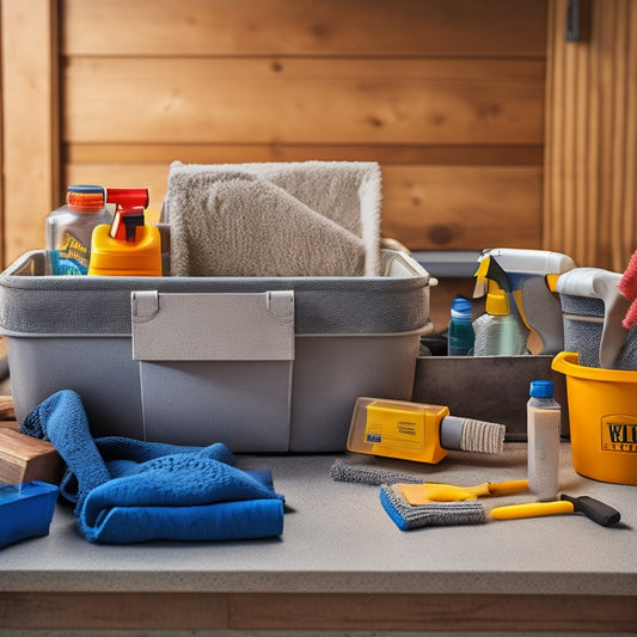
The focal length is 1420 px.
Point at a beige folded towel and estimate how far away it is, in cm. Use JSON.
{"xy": [275, 219], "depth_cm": 159.9}
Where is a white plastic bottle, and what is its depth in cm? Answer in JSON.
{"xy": [543, 441], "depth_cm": 134.1}
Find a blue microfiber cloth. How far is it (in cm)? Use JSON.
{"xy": [153, 483], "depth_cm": 122.9}
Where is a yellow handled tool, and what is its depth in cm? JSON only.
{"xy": [458, 491], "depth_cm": 131.7}
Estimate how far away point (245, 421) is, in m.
1.44
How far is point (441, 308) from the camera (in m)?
2.00
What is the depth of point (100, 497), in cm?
122.4
